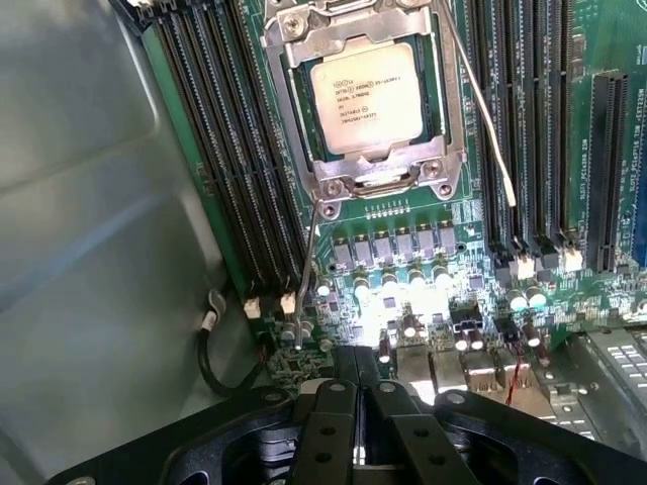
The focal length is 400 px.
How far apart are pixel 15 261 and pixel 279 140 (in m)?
0.114

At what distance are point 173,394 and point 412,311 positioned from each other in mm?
127

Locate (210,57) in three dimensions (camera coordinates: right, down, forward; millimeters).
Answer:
(-48, -82, 170)

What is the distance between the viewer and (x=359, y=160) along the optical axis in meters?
0.176

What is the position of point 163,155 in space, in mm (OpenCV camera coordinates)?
(-72, -42, 179)

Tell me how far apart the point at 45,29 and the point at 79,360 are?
0.106 m

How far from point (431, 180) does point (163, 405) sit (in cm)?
14.8

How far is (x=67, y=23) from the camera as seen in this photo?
0.444 ft

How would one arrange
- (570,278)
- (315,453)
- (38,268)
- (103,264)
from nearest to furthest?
(315,453), (38,268), (103,264), (570,278)

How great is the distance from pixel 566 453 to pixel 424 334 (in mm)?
149

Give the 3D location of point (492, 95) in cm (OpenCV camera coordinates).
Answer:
(7.1, -6.3, 16.5)

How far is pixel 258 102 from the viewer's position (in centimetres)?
17.5

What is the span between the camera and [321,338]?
0.234m

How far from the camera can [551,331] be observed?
0.707ft

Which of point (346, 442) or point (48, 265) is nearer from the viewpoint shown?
point (346, 442)

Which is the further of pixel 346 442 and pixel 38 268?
pixel 38 268

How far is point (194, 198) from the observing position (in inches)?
7.91

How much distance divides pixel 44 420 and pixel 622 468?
13.5 centimetres

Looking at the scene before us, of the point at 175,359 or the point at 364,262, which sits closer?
the point at 175,359

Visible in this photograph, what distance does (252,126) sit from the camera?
183 mm

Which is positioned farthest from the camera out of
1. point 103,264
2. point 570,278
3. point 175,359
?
point 570,278

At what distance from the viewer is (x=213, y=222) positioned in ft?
0.681

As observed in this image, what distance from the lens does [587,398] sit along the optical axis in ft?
0.655
